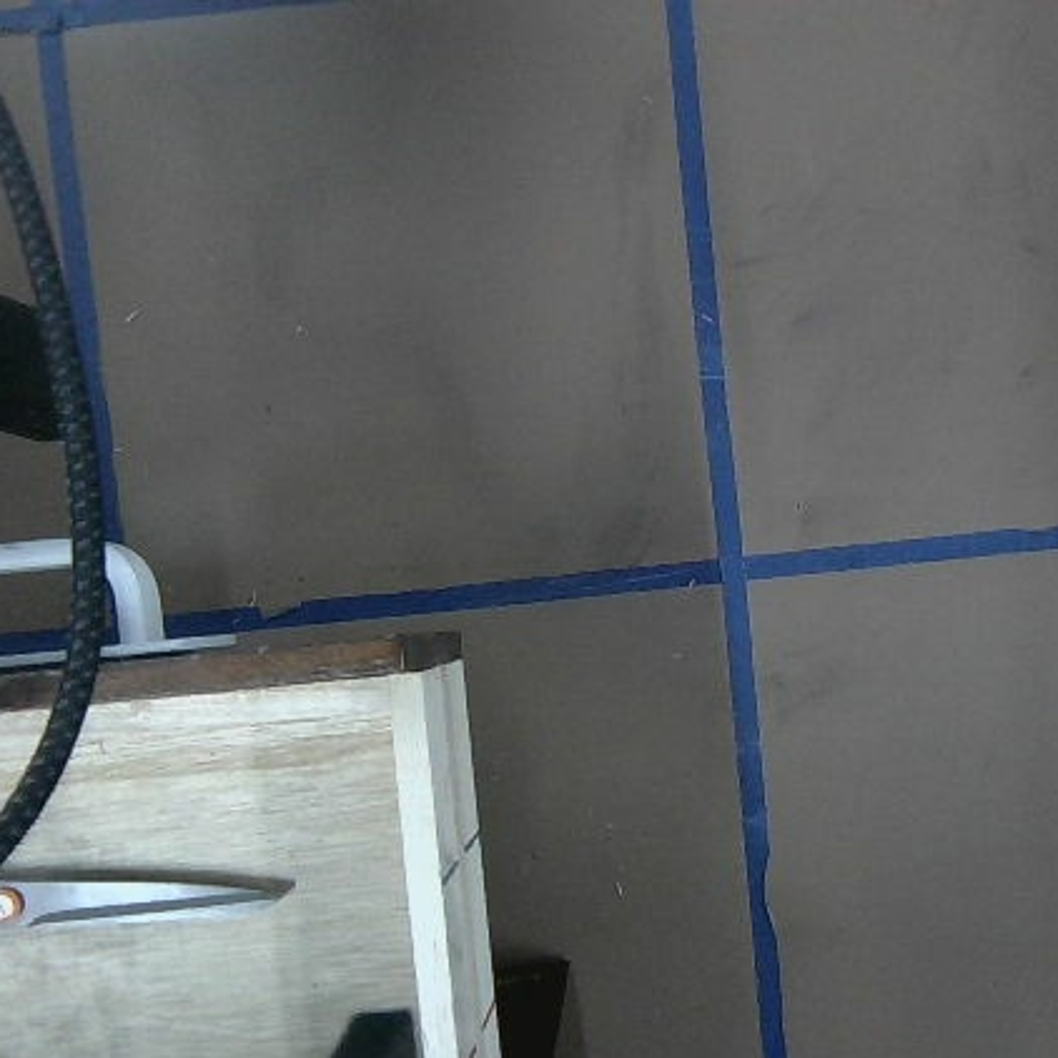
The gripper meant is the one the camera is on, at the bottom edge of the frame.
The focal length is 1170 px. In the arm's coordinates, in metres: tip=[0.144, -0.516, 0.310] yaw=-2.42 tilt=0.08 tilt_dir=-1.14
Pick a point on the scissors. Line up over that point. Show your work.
Scissors: at (16, 903)
Going straight down, the gripper lands at: (697, 725)
Error right in the image ≈ -0.207 m
Error up in the image ≈ -0.032 m
Image right, in the arm's axes = (cos(yaw), sin(yaw)) = (cos(-2.42), sin(-2.42)) = (-0.751, -0.661)
Image up, in the arm's axes = (-sin(yaw), cos(yaw)) = (0.661, -0.751)
Move = error right × image right + error up × image up = -0.207 × (-0.751, -0.661) + (-0.032) × (0.661, -0.751) = (0.134, 0.161) m
New position = tip + move = (0.144, -0.516) + (0.134, 0.161) = (0.278, -0.355) m
Distance to move = √(0.134² + 0.161²) = 0.209 m
Lined up before the move (within 0.02 m)? 0.209 ≥ 0.02, so no
